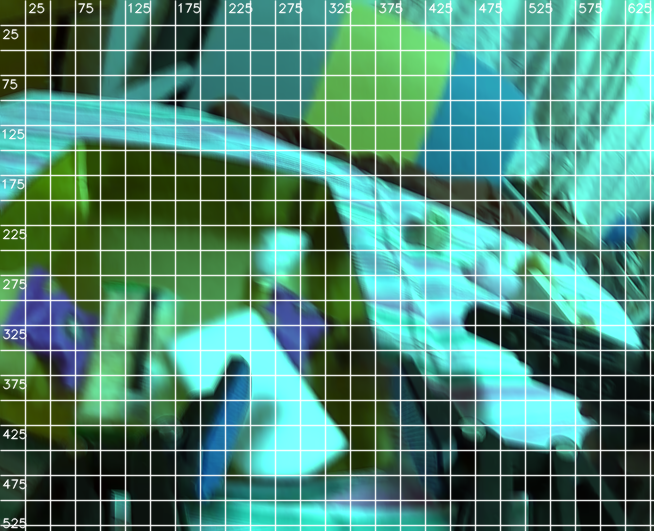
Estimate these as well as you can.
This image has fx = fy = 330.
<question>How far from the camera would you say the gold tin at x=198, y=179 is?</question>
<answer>roughly 0.308 m</answer>
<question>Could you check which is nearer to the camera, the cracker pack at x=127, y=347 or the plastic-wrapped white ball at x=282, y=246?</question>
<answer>the cracker pack</answer>
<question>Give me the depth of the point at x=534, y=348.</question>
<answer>roughly 0.123 m</answer>
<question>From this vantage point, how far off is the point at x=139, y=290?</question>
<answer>roughly 0.187 m</answer>
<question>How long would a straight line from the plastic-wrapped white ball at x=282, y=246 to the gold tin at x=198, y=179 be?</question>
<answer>roughly 0.133 m</answer>
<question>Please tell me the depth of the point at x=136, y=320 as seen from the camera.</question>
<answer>roughly 0.169 m</answer>
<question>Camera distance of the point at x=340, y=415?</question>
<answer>roughly 0.194 m</answer>
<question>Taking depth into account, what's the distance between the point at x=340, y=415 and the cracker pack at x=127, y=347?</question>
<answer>roughly 0.133 m</answer>
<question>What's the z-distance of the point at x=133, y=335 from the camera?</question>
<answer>roughly 0.161 m</answer>
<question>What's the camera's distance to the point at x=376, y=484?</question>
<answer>roughly 0.169 m</answer>
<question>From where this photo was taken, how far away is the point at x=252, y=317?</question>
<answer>roughly 0.185 m</answer>
